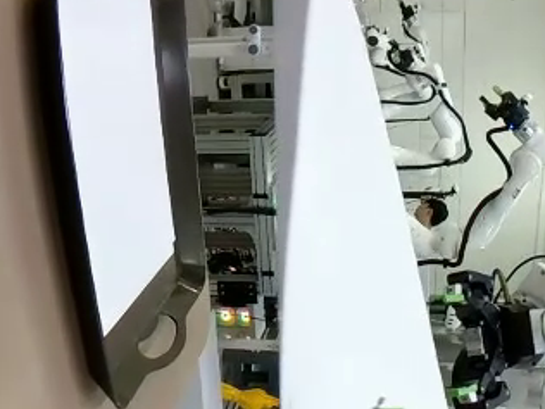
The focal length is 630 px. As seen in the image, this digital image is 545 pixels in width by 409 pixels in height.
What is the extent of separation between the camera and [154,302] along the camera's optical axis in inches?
26.23

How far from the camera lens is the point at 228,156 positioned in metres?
2.304

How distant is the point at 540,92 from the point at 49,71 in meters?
4.942

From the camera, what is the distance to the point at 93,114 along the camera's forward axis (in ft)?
1.741

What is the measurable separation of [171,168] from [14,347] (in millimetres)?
332

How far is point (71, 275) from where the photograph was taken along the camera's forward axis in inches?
19.52

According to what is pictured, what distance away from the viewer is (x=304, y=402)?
112mm

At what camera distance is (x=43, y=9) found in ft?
1.395

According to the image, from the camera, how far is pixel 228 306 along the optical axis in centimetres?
263.3

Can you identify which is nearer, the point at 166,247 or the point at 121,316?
the point at 121,316

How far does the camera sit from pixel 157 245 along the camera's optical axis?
2.232ft

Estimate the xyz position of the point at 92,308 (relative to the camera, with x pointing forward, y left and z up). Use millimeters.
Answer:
(490, 148, -82)

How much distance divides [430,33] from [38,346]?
477.0 centimetres

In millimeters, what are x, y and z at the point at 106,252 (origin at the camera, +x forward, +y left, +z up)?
(559, 153, -43)

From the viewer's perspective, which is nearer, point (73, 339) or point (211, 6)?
point (73, 339)

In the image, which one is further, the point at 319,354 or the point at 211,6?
the point at 211,6

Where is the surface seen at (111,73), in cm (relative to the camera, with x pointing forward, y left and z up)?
(55.9, 15.0, 12.2)

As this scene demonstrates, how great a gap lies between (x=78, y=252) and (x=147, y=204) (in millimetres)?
183

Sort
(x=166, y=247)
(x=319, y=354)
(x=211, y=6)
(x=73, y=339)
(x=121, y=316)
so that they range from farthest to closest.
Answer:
(x=211, y=6), (x=166, y=247), (x=121, y=316), (x=73, y=339), (x=319, y=354)

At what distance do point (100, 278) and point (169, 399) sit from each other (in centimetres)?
25.4

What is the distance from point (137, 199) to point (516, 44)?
471.1 centimetres

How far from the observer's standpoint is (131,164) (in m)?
0.613

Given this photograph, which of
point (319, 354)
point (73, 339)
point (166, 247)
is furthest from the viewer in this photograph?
point (166, 247)
